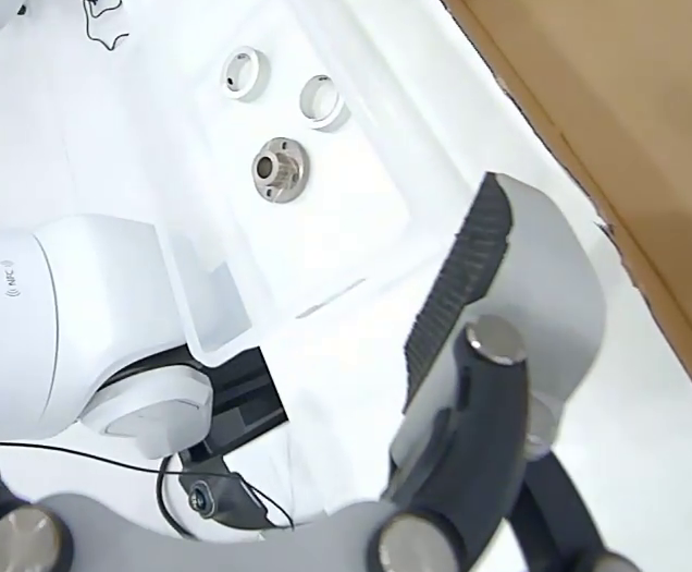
Q: quick check: the spot at 478,420 or the spot at 285,260 closer to cam?
A: the spot at 478,420
Q: Am I right that the spot at 616,234 is closer to the camera than the spot at 360,473, or not?
A: yes
Q: distance the spot at 616,234 and the spot at 457,157
A: ~0.118 meters
Q: hey which is further back, the spot at 457,157 or the spot at 329,368
A: the spot at 329,368
Q: What's the depth of the spot at 370,227 in this frame?
A: ~0.398 meters
Q: How far does the spot at 285,260 sit from the spot at 370,227?
A: ~0.086 meters
